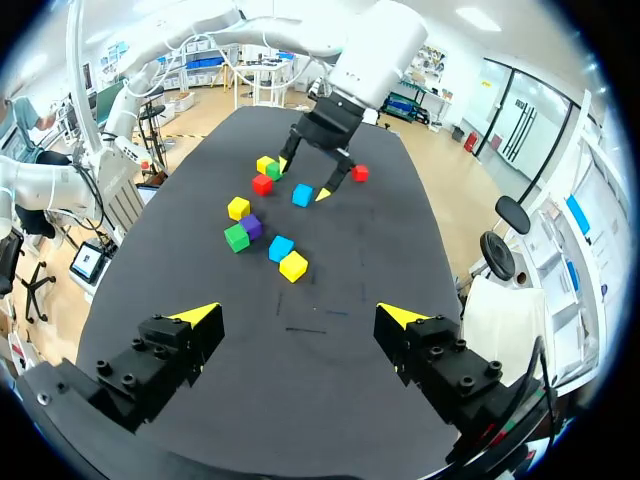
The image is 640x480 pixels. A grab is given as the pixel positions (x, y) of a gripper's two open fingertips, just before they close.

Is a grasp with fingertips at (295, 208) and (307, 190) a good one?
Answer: Yes

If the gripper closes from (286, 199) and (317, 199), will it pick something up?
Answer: Yes

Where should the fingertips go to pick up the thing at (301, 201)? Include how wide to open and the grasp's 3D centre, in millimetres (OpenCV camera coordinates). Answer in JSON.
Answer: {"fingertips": [[290, 194], [314, 203]], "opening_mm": 54, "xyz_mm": [-8, -69, 428]}

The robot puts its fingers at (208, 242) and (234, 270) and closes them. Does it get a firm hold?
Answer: No

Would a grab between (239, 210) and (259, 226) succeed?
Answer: No

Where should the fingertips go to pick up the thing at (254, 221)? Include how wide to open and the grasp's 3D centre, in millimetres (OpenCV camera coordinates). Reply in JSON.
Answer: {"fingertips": [[232, 224], [260, 247]], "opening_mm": 73, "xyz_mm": [-104, 5, 355]}

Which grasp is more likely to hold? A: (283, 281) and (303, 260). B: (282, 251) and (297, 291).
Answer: A

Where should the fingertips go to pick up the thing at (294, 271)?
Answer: [[275, 286], [307, 254]]

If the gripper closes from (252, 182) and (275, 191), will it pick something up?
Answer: Yes

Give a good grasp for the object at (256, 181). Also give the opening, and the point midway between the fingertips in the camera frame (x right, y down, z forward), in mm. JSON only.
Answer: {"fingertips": [[250, 182], [275, 193]], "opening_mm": 67, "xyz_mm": [-91, -94, 434]}

